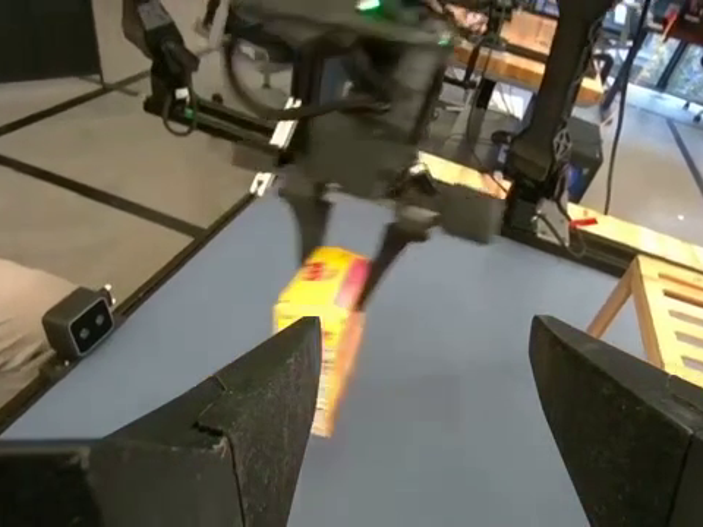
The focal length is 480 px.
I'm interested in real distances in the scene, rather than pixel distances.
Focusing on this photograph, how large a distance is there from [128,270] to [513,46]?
60.68 inches

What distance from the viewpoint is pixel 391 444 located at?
17.13 inches

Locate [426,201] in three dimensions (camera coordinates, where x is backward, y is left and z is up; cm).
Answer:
(-31.7, -5.1, 4.2)

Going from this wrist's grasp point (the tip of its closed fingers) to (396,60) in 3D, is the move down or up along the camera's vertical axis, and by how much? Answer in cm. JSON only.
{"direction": "up", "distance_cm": 14.1}

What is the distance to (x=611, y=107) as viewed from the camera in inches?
153.17

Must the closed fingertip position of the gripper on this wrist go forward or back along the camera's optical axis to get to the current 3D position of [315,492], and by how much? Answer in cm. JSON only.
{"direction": "forward", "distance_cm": 28.6}

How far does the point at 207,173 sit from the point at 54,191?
601 millimetres

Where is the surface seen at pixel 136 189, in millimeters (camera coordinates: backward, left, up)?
(-2087, 903, 314)

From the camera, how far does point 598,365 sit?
0.075m

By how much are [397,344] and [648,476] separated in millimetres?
466

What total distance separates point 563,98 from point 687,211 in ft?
9.766

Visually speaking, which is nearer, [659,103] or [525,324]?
[525,324]

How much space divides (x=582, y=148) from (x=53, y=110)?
100.41 inches

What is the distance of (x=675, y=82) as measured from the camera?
4.253 m

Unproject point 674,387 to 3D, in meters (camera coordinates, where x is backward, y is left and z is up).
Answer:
(-0.066, -0.048, -0.018)

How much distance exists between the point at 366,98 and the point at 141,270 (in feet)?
5.266

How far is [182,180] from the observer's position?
219.3cm

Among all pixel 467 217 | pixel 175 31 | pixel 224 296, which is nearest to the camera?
pixel 467 217

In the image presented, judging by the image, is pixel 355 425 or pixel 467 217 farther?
pixel 355 425

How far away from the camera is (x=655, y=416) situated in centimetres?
6.1

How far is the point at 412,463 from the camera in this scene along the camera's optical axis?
0.424 m

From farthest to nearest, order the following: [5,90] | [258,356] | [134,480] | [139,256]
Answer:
[5,90]
[139,256]
[258,356]
[134,480]

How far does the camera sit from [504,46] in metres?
1.579

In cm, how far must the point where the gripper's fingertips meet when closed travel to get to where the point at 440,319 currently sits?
46.7

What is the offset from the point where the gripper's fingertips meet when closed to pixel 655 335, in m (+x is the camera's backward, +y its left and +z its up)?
(-0.242, -0.217, -0.039)

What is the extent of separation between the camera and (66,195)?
1.987 m

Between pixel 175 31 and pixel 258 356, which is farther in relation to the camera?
pixel 175 31
